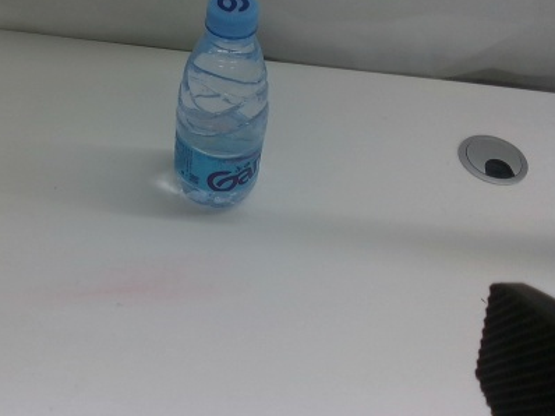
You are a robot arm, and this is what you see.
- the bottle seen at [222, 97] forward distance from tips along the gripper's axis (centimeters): 30.8
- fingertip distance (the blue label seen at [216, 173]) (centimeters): 33.5
